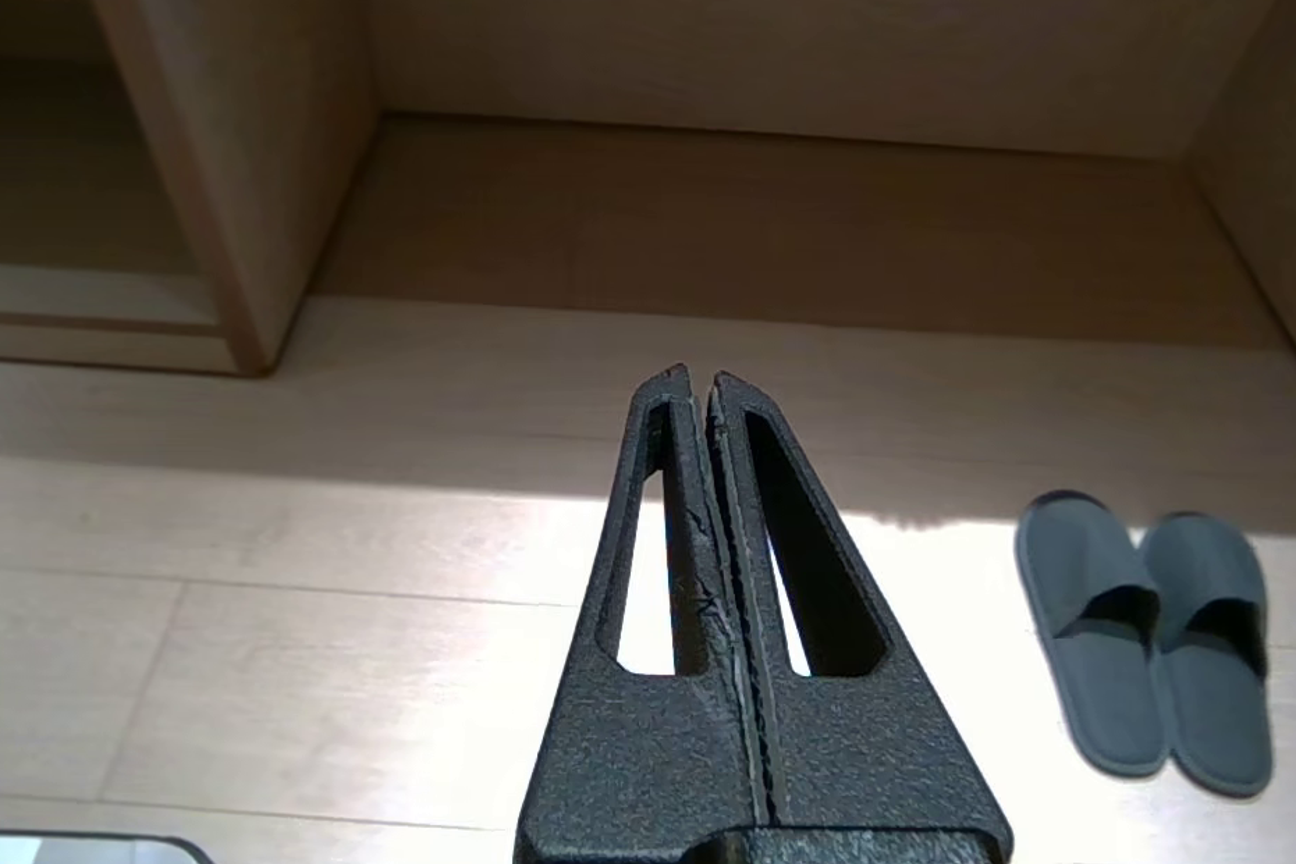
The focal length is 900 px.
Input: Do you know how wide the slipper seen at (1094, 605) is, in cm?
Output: ~10 cm
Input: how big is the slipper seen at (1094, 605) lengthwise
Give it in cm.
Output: ~26 cm
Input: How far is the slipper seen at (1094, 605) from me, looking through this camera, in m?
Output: ~0.80 m
